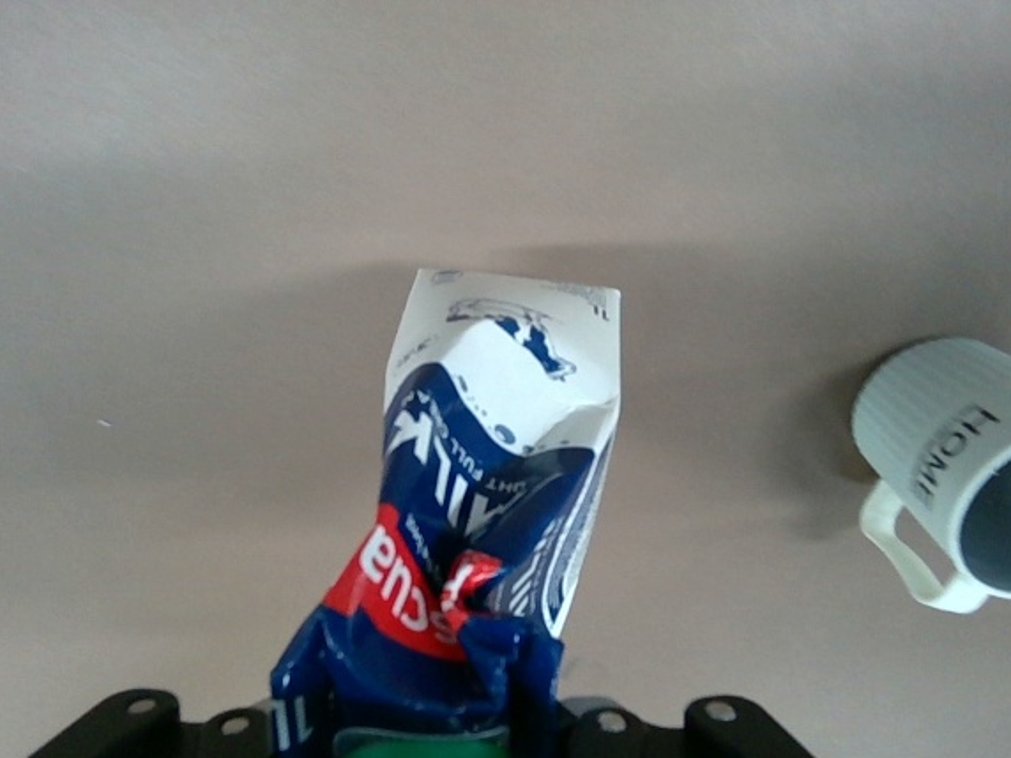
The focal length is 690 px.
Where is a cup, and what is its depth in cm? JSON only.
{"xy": [953, 419], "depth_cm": 27.0}
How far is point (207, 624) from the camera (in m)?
0.42
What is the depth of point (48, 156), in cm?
30.0
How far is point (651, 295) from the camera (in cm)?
31.9
